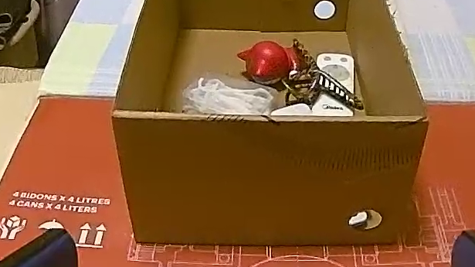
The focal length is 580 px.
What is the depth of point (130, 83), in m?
0.42
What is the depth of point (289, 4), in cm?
68.8
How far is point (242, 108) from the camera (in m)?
0.55
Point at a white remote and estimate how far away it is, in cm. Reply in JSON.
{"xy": [338, 66], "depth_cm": 62.4}
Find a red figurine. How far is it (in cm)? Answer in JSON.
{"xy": [269, 62], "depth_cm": 59.3}
